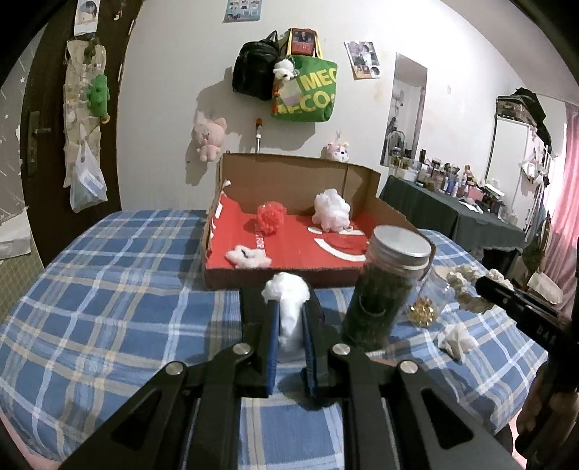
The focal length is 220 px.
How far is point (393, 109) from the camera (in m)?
1.135
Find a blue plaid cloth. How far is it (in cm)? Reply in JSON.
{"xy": [121, 304], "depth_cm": 21.5}
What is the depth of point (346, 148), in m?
1.240
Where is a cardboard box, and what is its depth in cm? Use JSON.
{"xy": [260, 178], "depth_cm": 46.2}
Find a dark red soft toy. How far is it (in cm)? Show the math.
Location: (270, 214)
Opposite edges: (257, 219), (283, 216)
Apparent span = sqrt((283 - 257)**2 + (219 - 216)**2) = 26 px
Actual span ~ 4.9 cm
Distance = focal length * actual span / apparent span = 220 * 4.9 / 26 = 41.5 cm
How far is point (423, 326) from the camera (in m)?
0.250
